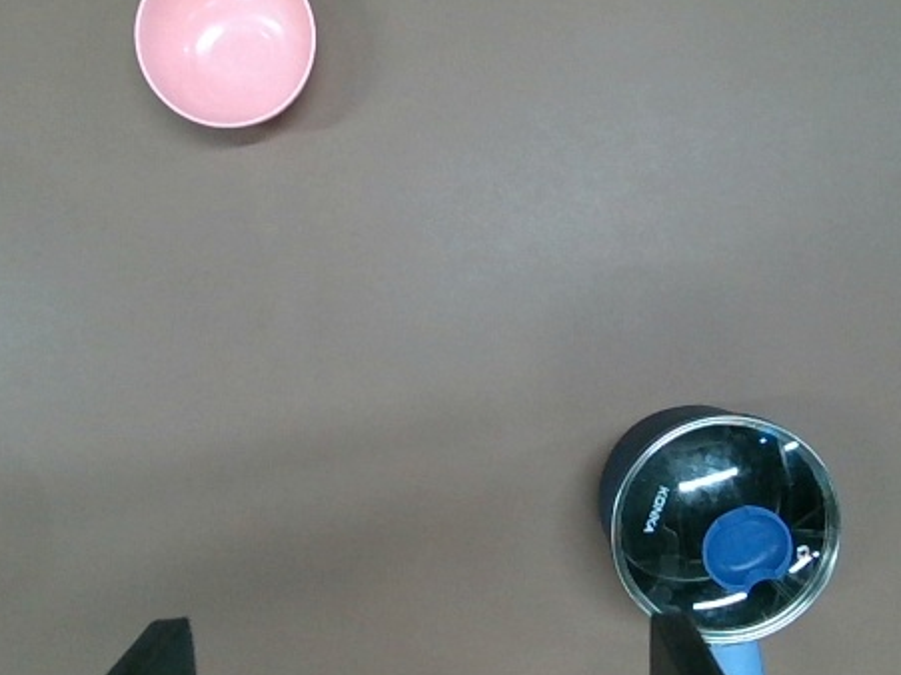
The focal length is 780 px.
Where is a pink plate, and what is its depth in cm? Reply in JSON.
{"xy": [222, 30], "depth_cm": 62.5}
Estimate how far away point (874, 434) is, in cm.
65.3
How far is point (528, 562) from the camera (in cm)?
65.8
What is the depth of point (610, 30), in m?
0.634
